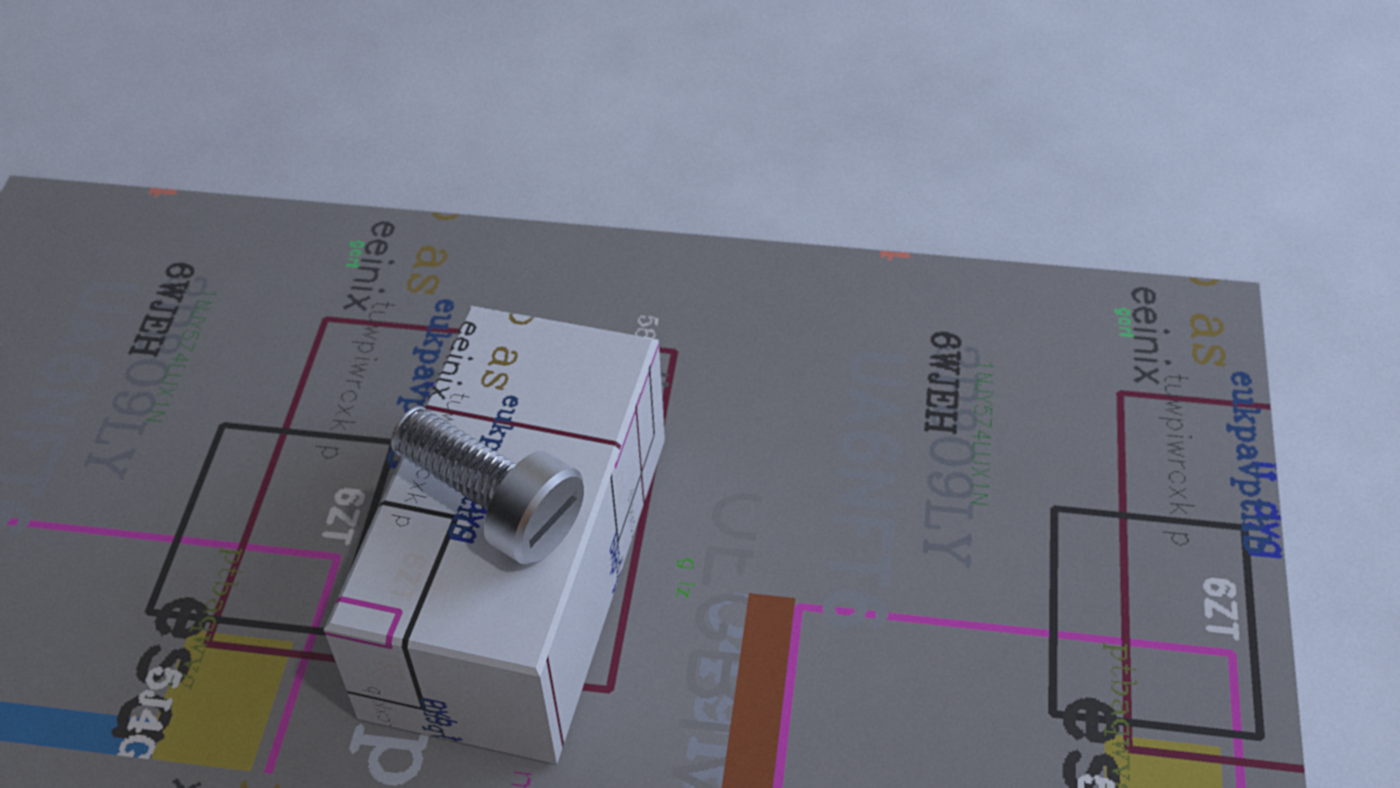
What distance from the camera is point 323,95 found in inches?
15.37

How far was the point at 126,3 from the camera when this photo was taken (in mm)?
413

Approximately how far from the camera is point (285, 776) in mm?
249

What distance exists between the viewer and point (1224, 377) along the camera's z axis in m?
0.292

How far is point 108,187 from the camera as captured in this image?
32.8 centimetres

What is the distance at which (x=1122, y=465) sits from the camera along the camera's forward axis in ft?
0.922

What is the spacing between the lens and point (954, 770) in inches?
9.74

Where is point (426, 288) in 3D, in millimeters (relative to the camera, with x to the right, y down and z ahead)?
(-50, -19, 309)

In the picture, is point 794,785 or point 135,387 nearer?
point 794,785

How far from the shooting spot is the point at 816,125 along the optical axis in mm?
381

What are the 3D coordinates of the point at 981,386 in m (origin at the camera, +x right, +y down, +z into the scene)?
(0.049, -0.001, 0.292)

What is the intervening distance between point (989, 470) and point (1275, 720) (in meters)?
0.060

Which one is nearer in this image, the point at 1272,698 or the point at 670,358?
the point at 1272,698

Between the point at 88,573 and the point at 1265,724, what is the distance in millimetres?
186

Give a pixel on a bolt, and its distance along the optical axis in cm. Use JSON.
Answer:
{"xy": [507, 490], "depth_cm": 22.8}

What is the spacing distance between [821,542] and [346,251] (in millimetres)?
109

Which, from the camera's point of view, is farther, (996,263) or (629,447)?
(996,263)

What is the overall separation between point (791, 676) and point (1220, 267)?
15.0cm
